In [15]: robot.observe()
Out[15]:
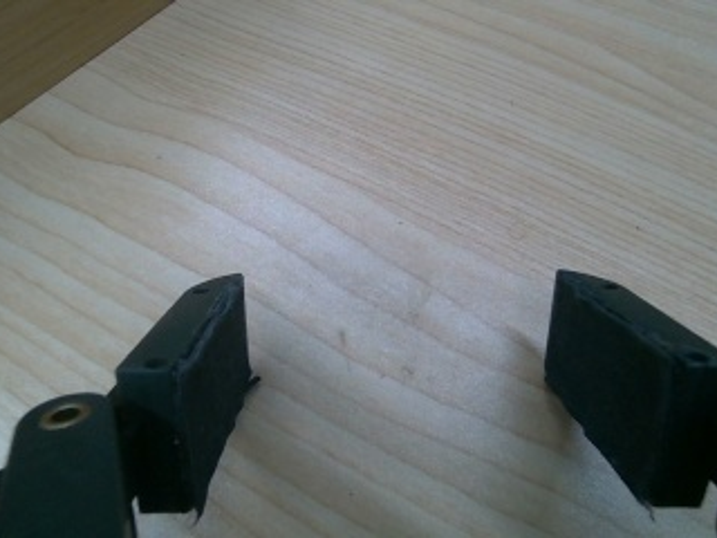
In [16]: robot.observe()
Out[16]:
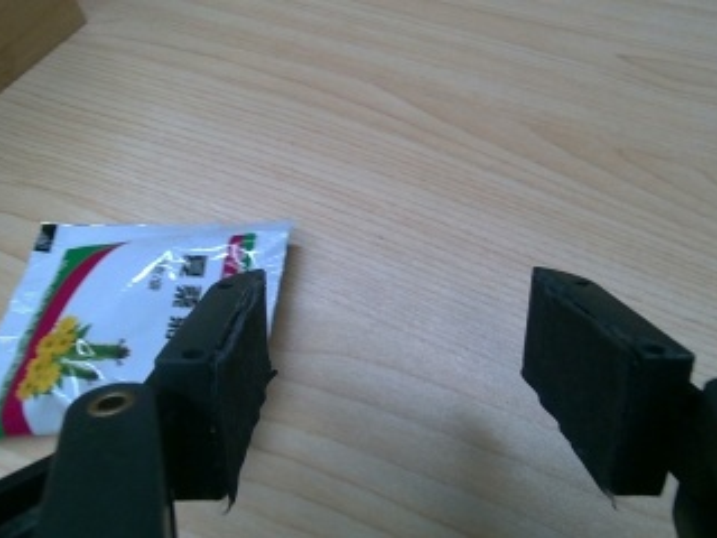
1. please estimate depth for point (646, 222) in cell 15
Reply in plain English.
Measured from the camera, point (646, 222) in cell 15 is 12.5 centimeters away.
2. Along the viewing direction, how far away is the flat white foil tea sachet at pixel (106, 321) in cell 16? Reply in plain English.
Measured from the camera, the flat white foil tea sachet at pixel (106, 321) in cell 16 is 12.7 centimeters away.
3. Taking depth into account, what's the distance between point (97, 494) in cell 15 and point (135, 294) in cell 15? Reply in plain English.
The direct distance between point (97, 494) in cell 15 and point (135, 294) in cell 15 works out to 7.4 centimeters.
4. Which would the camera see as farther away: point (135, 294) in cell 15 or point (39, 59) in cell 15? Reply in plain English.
Given point (135, 294) in cell 15 and point (39, 59) in cell 15, the farther one from the lens is point (39, 59) in cell 15.
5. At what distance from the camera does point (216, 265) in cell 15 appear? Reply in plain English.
The distance from the camera to point (216, 265) in cell 15 is 11.9 centimeters.
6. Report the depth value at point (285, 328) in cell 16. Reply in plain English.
From the lens, point (285, 328) in cell 16 is about 13.8 centimeters away.
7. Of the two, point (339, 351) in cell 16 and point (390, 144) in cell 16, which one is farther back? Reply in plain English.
Of point (339, 351) in cell 16 and point (390, 144) in cell 16, the one farther from the camera is point (390, 144) in cell 16.
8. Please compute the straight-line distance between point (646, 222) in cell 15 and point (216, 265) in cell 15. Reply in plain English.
The straight-line distance between point (646, 222) in cell 15 and point (216, 265) in cell 15 is 11.0 centimeters.
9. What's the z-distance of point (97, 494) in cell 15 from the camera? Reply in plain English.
Relative to the camera, point (97, 494) in cell 15 sits at a depth of 4.8 centimeters.
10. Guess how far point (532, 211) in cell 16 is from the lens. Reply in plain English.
The z-distance from the camera to point (532, 211) in cell 16 is 15.7 centimeters.
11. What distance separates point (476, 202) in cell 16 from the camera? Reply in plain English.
Point (476, 202) in cell 16 lies at roughly 16.0 centimeters from the camera.
